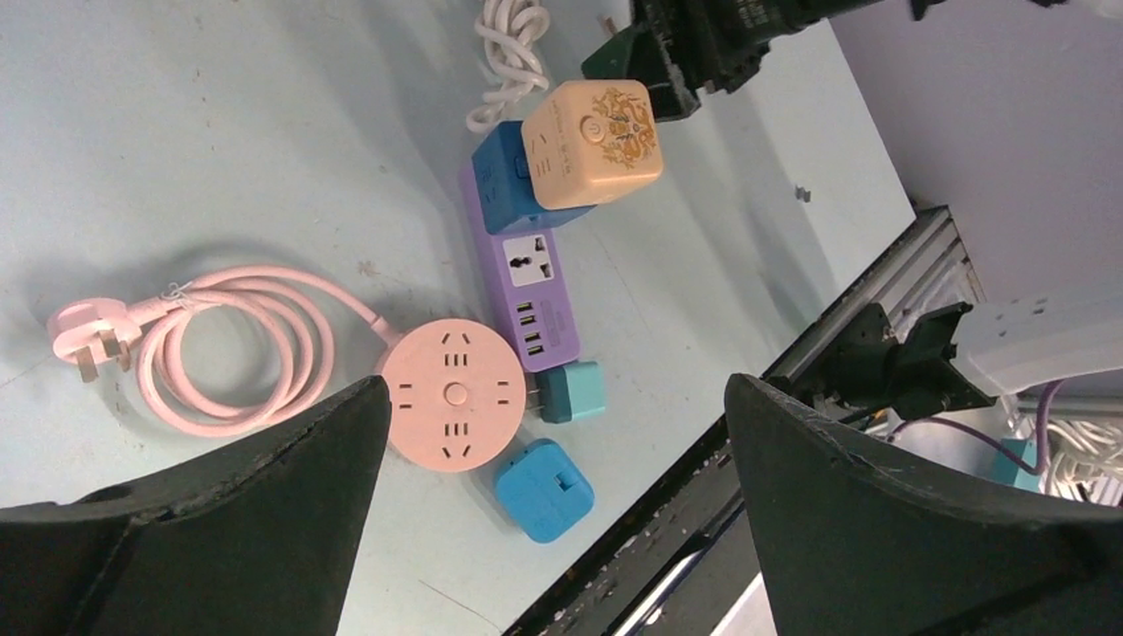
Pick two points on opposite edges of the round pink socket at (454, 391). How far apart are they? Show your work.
Real span ≈ 9.9 cm
Endpoints: (444, 319), (466, 469)
Span in the image = sqrt((466 - 444)^2 + (469 - 319)^2) = 152 px
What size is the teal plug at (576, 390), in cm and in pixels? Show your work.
Real span ≈ 5.1 cm
Endpoints: (539, 396), (605, 386)
Span in the image = sqrt((605 - 539)^2 + (396 - 386)^2) = 67 px
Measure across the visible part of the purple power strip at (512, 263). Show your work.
Real span ≈ 5.6 cm
Endpoints: (483, 272), (557, 252)
Span in the image = sqrt((557 - 483)^2 + (272 - 252)^2) = 77 px
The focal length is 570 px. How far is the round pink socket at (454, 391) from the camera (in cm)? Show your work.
Depth = focal length * real span / span in the image = 570 * 9.9 / 152 = 37.1 cm
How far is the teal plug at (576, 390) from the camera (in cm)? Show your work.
Depth = focal length * real span / span in the image = 570 * 5.1 / 67 = 43.4 cm
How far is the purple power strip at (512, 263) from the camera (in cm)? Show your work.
Depth = focal length * real span / span in the image = 570 * 5.6 / 77 = 41.5 cm
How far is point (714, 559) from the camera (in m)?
0.494
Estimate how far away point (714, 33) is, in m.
0.350
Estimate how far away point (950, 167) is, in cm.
70.5
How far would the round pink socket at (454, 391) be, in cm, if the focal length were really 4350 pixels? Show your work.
Depth = focal length * real span / span in the image = 4350 * 9.9 / 152 = 283.3 cm
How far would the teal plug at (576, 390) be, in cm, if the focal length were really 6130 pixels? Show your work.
Depth = focal length * real span / span in the image = 6130 * 5.1 / 67 = 466.6 cm
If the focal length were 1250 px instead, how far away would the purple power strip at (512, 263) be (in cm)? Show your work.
Depth = focal length * real span / span in the image = 1250 * 5.6 / 77 = 90.9 cm
